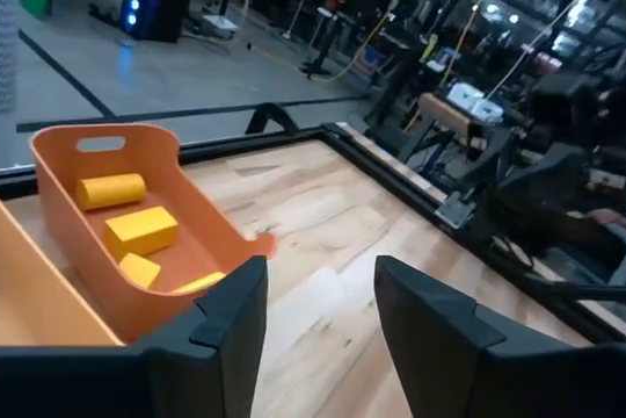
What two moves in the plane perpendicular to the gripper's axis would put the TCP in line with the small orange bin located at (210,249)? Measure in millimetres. The gripper should go 88 millimetres left and 113 millimetres down.
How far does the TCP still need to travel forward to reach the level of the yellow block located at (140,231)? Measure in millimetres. Still 216 millimetres.
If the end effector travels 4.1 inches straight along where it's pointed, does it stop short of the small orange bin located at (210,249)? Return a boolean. True
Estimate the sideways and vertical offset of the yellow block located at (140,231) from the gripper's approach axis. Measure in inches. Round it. To line the gripper up with the yellow block located at (140,231) in its own frame, it should move 6 inches left and 3 inches down.
